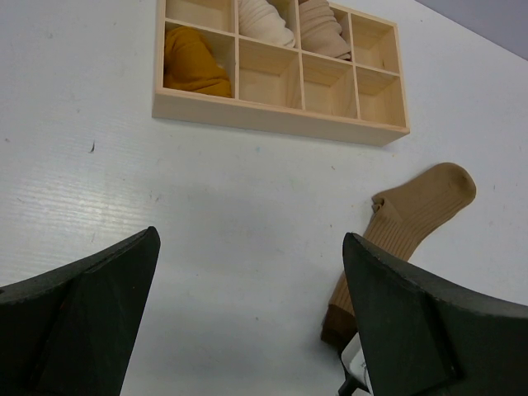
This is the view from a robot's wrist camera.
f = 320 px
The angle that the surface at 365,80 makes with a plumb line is 4 deg.
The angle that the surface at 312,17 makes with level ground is 19 deg.
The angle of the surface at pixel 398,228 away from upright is 83 deg.
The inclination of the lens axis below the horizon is 66 deg.
